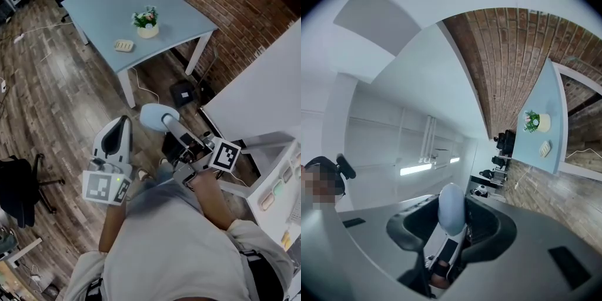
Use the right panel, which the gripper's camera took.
(1) For this image, is pixel (389,156) less than 1 m away from the camera? Yes or no?
Solution: no
(2) Please tell me the depth of pixel (419,169) as seen from the camera. Give it in meters.
Solution: 2.39 m
(3) What's the camera depth reading for pixel (513,152) (meters)?
Solution: 1.30 m
(4) I'd like to know the distance between pixel (389,156) and pixel (513,152). Give it in meters.
Solution: 2.57 m
(5) Report the depth value at pixel (429,121). Give it in meters.
Solution: 2.23 m
(6) Which object lies further away from the lens, pixel (404,178) or pixel (428,184)?
Solution: pixel (428,184)
